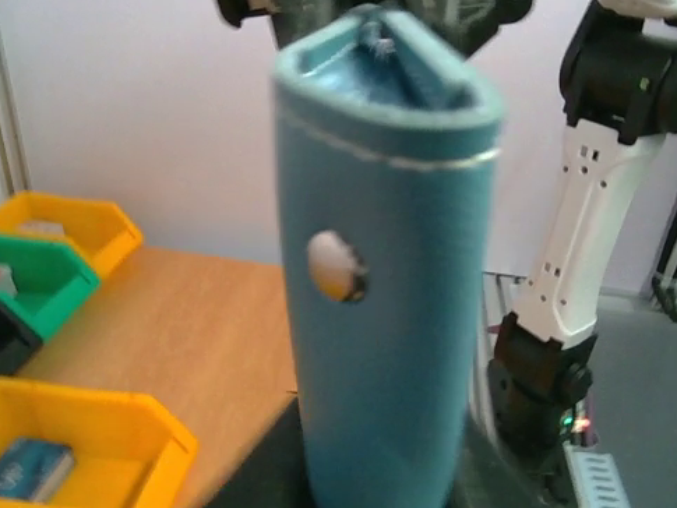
> Measure how far point (217, 45) and the pale round snap stud @ (334, 265) are from each other. Give it in inches. Format: JSON
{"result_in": 29.8}
> Which is nearest the camera out of point (222, 212) and the pale round snap stud @ (334, 265)? Format: JSON
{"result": "pale round snap stud @ (334, 265)"}
> How far are point (232, 210) and point (221, 416) from each other? Give it in inches. Format: JSON
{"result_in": 14.4}
